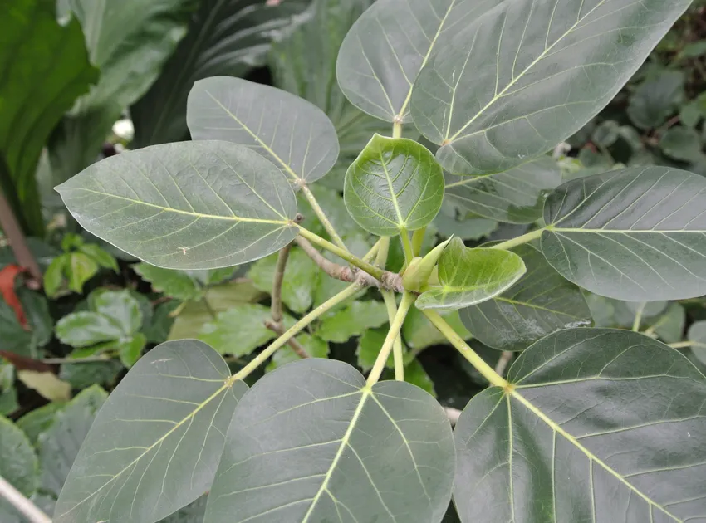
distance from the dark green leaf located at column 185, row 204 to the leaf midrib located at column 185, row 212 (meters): 0.004
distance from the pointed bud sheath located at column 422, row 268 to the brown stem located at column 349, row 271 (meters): 0.060
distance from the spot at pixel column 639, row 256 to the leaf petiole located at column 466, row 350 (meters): 0.100
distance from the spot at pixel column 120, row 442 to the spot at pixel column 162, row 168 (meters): 0.143
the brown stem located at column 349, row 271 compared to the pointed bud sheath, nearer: pointed bud sheath
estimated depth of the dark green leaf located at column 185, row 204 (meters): 0.298
